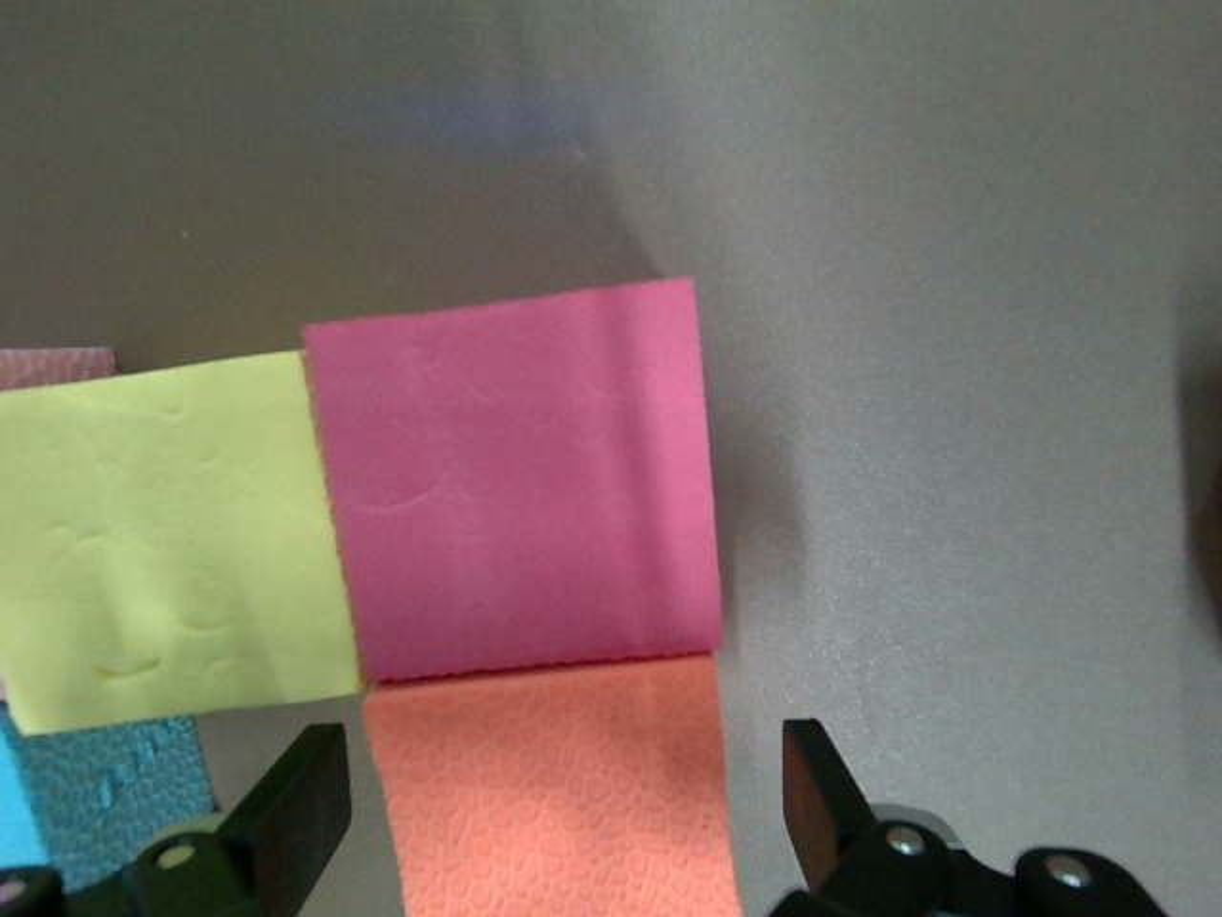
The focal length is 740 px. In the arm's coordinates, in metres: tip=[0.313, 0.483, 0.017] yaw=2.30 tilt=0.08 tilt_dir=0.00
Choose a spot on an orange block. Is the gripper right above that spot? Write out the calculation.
Orange block: at (554, 786)
Where the gripper would land: (566, 730)
Error right in the picture ≈ 0.002 m
Error up in the picture ≈ 0.013 m (measured parallel to the ground, though from here the point appears below the landing spot)
Picture right, in the arm's axes = (cos(yaw), sin(yaw)) = (cos(2.30), sin(2.30)) = (-0.666, 0.746)
Picture up, in the arm's axes = (-sin(yaw), cos(yaw)) = (-0.746, -0.666)
Move = error right · picture right + error up · picture up = 0.002 · (-0.666, 0.746) + 0.013 · (-0.746, -0.666) = (-0.011, -0.007) m
Target = tip + move = (0.313, 0.483) + (-0.011, -0.007) = (0.302, 0.476) m
Length of the move = √((-0.011)² + (-0.007)²) = 0.013 m
Lined up (within 0.02 m)? 0.013 < 0.02, so yes
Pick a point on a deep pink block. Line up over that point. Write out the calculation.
Deep pink block: at (514, 480)
Where the gripper would land: (566, 730)
Error right in the picture ≈ -0.002 m
Error up in the picture ≈ 0.065 m
Picture right, in the arm's axes = (cos(yaw), sin(yaw)) = (cos(2.30), sin(2.30)) = (-0.666, 0.746)
Picture up, in the arm's axes = (-sin(yaw), cos(yaw)) = (-0.746, -0.666)
Move = error right · picture right + error up · picture up = -0.002 · (-0.666, 0.746) + 0.065 · (-0.746, -0.666) = (-0.047, -0.045) m
Target = tip + move = (0.313, 0.483) + (-0.047, -0.045) = (0.266, 0.438) m
Length of the move = √((-0.047)² + (-0.045)²) = 0.065 m
Lined up already (within 0.02 m)? 0.065 ≥ 0.02, so no
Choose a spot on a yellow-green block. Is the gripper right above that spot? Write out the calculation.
Yellow-green block: at (168, 545)
Where the gripper would land: (566, 730)
Error right in the picture ≈ -0.060 m
Error up in the picture ≈ 0.054 m
Picture right, in the arm's axes = (cos(yaw), sin(yaw)) = (cos(2.30), sin(2.30)) = (-0.666, 0.746)
Picture up, in the arm's axes = (-sin(yaw), cos(yaw)) = (-0.746, -0.666)
Move = error right · picture right + error up · picture up = -0.060 · (-0.666, 0.746) + 0.054 · (-0.746, -0.666) = (0.000, -0.081) m
Target = tip + move = (0.313, 0.483) + (0.000, -0.081) = (0.313, 0.402) m
Length of the move = √(0.000² + (-0.081)²) = 0.081 m
Lined up (within 0.02 m)? 0.081 ≥ 0.02, so no
